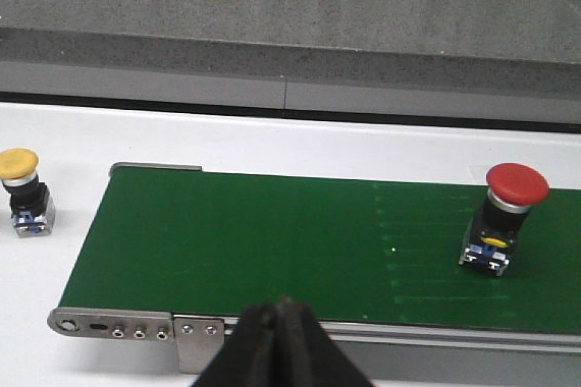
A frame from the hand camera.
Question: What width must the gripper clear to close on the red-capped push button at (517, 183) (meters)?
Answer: Best guess: 0.038 m.

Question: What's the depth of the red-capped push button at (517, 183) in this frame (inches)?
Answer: Roughly 13.2 in from the viewpoint.

